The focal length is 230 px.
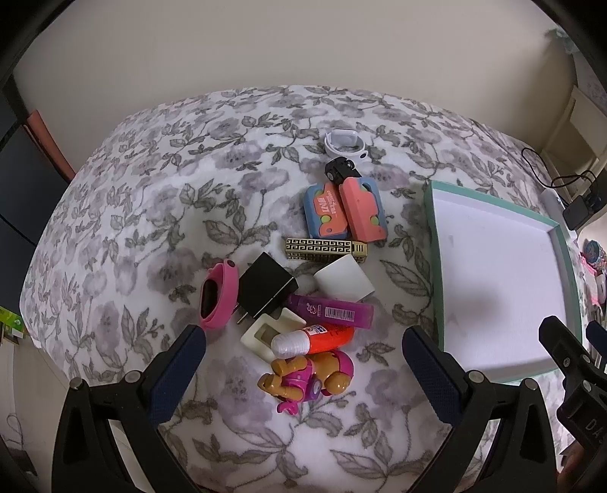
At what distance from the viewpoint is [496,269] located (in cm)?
21.7

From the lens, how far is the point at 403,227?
0.252 metres

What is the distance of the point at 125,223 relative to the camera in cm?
28.6

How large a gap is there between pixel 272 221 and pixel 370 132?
0.219 metres

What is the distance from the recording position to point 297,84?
1.424 ft

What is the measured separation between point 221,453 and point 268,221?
25.8cm

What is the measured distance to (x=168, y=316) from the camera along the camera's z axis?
8.71 inches

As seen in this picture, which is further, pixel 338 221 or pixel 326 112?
pixel 326 112

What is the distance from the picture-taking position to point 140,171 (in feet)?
1.118

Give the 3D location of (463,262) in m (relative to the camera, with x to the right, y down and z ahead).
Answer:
(0.187, 0.002, 0.225)

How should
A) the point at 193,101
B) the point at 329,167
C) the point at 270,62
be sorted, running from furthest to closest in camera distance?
the point at 193,101 > the point at 270,62 > the point at 329,167

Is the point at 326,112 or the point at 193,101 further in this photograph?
the point at 193,101

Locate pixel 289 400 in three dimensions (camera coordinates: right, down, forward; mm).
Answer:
(-9, 96, 140)

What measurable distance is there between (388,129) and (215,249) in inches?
13.32

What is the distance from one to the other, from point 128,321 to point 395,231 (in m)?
0.336

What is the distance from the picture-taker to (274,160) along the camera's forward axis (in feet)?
1.022

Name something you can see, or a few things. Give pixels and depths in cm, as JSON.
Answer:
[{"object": "flower-print bedspread", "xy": [144, 212], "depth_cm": 29.0}]

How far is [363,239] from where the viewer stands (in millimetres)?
224
